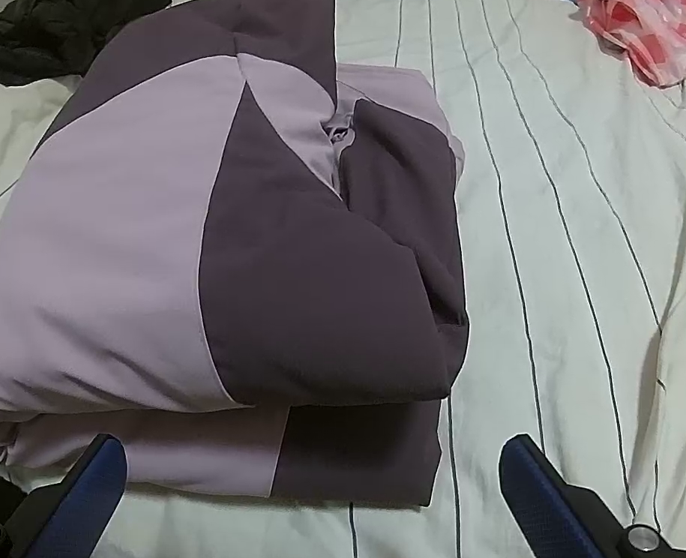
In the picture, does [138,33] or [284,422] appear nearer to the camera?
[284,422]

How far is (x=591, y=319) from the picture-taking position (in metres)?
0.299

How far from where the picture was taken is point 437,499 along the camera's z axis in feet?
0.718

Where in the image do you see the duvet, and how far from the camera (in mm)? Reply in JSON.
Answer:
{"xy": [112, 246], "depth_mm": 173}

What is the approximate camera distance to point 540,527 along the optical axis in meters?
0.085

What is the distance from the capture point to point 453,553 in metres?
0.202

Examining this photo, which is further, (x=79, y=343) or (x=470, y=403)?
(x=470, y=403)

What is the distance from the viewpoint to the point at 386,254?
175 millimetres

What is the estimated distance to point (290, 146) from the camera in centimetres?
22.3

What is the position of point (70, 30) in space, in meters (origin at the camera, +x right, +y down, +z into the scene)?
(-0.443, -0.424, 0.586)

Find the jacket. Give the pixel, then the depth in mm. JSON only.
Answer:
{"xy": [223, 271], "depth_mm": 159}

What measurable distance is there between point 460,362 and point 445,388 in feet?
0.055

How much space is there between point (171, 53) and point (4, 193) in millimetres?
364

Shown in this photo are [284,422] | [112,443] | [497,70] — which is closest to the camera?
[112,443]

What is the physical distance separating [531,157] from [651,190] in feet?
0.456

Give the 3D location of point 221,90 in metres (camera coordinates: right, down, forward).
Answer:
(-0.065, -0.104, 0.231)

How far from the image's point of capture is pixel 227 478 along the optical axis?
0.660ft

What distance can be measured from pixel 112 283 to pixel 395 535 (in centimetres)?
18.2

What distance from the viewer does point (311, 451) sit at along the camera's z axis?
203mm
